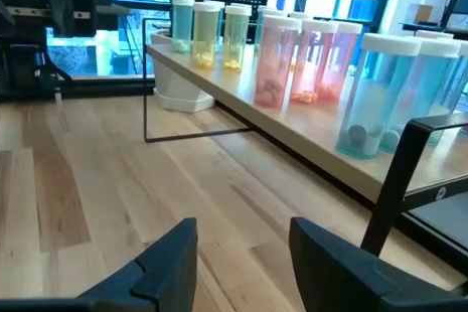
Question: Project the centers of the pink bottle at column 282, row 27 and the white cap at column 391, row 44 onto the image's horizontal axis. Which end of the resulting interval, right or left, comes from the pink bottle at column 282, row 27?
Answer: left

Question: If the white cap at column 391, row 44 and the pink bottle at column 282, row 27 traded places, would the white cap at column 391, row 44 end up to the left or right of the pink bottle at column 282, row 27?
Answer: left

